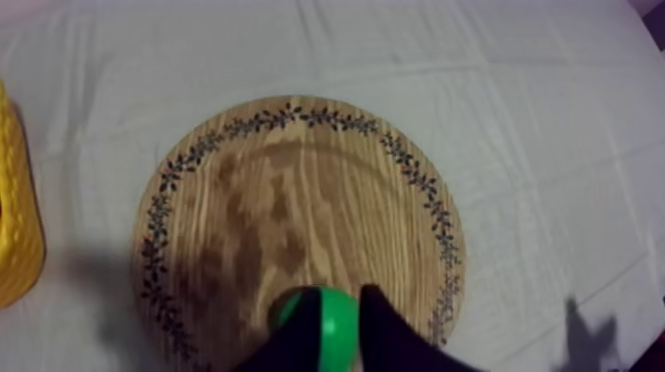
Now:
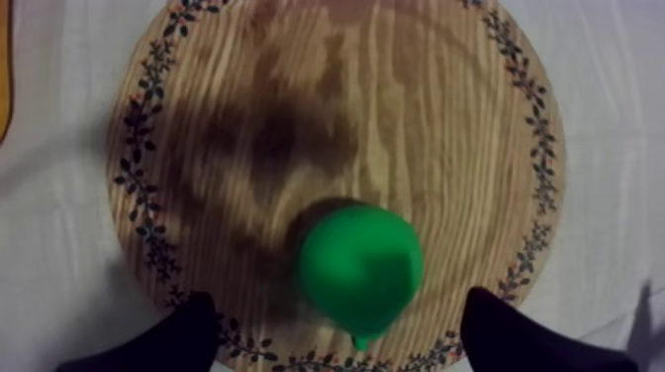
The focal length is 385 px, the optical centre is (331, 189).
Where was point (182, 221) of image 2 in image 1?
[194, 317]
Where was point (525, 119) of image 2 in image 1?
[423, 205]
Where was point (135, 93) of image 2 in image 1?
[146, 234]
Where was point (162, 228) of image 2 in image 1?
[181, 324]
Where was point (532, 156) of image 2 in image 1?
[434, 230]
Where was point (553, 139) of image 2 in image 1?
[448, 213]
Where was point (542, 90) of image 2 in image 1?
[433, 180]
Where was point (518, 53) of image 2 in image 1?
[410, 159]
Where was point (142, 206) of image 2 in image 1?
[163, 311]
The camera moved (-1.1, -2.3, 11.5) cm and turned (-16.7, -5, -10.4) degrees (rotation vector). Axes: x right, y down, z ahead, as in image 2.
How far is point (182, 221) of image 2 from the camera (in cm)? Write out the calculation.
Same point in image 1: (194, 317)
Lens distortion: too large to triangulate
Depth ~ 23.5 cm
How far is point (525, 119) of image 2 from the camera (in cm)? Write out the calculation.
Same point in image 1: (423, 205)
Lens distortion: too large to triangulate
Depth ~ 25.7 cm
